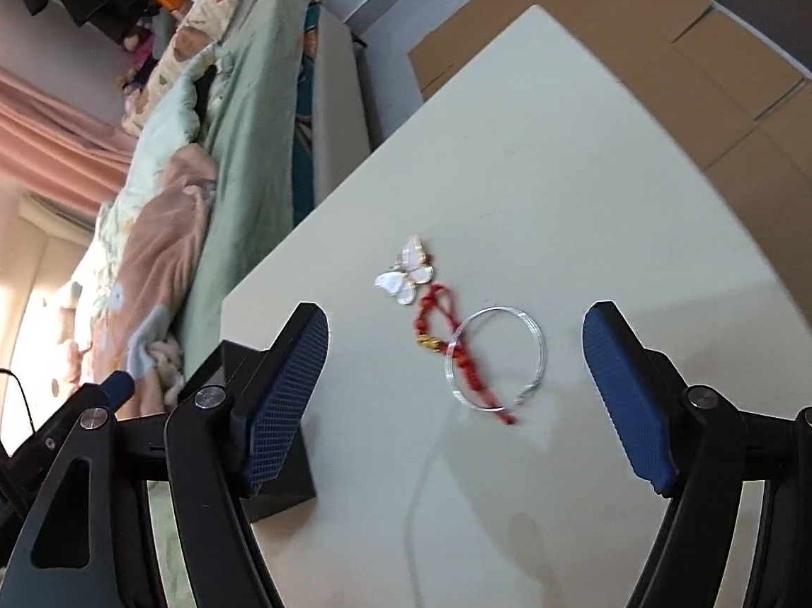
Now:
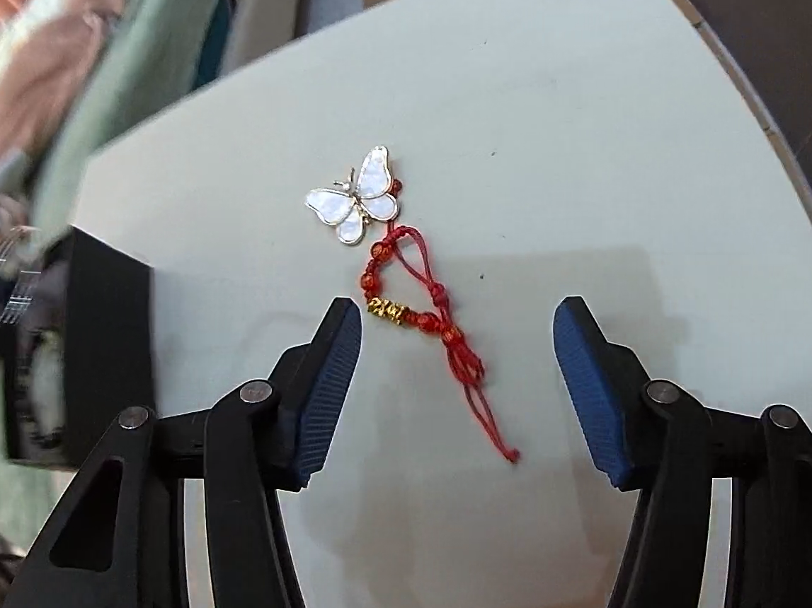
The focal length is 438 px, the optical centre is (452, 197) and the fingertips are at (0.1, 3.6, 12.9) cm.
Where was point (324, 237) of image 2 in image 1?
[391, 303]
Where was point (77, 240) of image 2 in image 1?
[227, 348]
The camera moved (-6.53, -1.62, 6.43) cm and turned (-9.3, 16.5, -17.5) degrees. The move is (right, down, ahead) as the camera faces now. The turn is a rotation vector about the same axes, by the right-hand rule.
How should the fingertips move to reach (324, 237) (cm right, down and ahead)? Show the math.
Same point in image 1: (391, 303)
Lens distortion: small
With the camera's turn undone = (391, 303) rotated by (9.3, -16.5, 17.5) degrees = (237, 192)
Parallax in x = 237 - 324 = -87 px
Pixels from centre = 237 - 452 = -215 px
Depth = (focal length * move right - pixels from centre * move ahead) / parallax = (438 * (-6.53) - (-215) * 6.43) / (-87) = (-2860.14 - (-1382.45)) / (-87) = -1477.69 / (-87) = 17.0 cm
Right of the camera = (x - centre x) * depth / focal length = (324 - 452) * 17.0 / 438 = -5.0 cm
Down from the camera = (y - centre y) * depth / focal length = (237 - 197) * 17.0 / 438 = 1.6 cm
From the fingertips = (right, down, depth) - fingertips = (-5.0, 1.6, 17.0) - (0.1, 3.6, 12.9) = (-5.1, -2.0, 4.1) cm
Would closing now pinch that exact spot? no
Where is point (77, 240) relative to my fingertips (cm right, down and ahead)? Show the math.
Same point in image 1: (227, 348)
Lens distortion: too large to triangulate
Depth ~ 15.1 cm
Right of the camera ~ -17.9 cm
Down from the camera ~ 2.1 cm
From the fingertips = (right, down, depth) - fingertips = (-17.9, 2.1, 15.1) - (0.1, 3.6, 12.9) = (-18.0, -1.5, 2.2) cm
Would closing now pinch that exact spot? no
